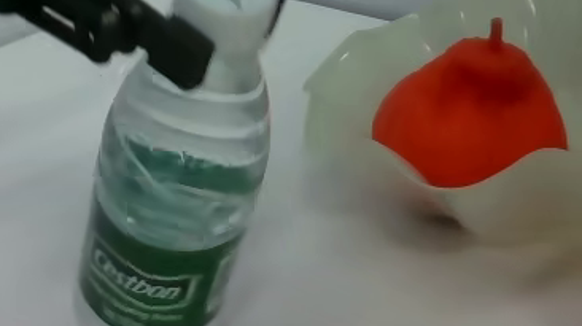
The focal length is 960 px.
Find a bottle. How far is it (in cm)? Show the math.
Location: (183, 151)
Endpoints: (100, 150), (260, 182)
Size in pixels = √((260 − 100)² + (182 − 150)²) = 163 px
Actual size ≈ 5.7 cm
Depth = focal length × actual size ÷ size in pixels = 960 × 5.7 ÷ 163 = 33.6 cm
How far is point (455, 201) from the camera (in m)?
0.383
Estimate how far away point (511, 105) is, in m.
0.435
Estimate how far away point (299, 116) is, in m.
0.592
